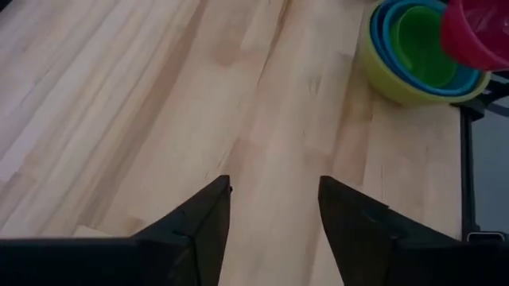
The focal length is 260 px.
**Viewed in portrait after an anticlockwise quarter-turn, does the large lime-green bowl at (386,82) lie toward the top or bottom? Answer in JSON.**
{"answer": "top"}

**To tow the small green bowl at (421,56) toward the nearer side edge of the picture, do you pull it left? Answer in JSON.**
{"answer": "no"}

